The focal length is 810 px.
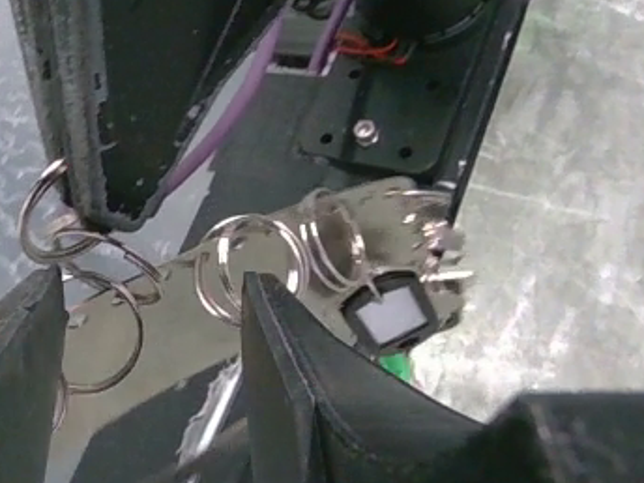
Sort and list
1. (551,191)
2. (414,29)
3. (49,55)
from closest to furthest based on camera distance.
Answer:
(49,55)
(551,191)
(414,29)

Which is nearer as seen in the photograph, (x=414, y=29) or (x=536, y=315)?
(x=536, y=315)

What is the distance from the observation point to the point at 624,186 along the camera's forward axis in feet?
1.198

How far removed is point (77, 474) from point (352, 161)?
191 mm

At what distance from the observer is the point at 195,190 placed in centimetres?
41.4

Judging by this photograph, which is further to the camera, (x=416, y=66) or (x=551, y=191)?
(x=416, y=66)

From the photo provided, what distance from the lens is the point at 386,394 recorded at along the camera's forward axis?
0.090 meters

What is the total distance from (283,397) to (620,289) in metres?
0.280

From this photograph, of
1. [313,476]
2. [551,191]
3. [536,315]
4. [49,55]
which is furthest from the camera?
[551,191]

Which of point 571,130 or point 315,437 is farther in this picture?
point 571,130

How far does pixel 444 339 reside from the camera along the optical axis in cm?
35.2

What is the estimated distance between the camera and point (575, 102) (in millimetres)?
390

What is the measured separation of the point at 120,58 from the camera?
111 mm

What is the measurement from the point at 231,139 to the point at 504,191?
0.455 feet

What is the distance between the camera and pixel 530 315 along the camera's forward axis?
34.8 centimetres

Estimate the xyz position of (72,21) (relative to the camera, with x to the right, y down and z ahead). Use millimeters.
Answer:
(-33, -29, 103)

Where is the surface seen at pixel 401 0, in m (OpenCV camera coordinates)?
(0.036, -0.113, 0.386)

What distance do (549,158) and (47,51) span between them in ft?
0.995

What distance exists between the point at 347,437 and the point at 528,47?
0.369m

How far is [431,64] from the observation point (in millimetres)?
408

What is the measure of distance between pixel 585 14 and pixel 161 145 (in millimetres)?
339

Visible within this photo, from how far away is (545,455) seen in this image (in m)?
0.035

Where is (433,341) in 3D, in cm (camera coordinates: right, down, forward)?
(4.4, 4.1, 35.2)
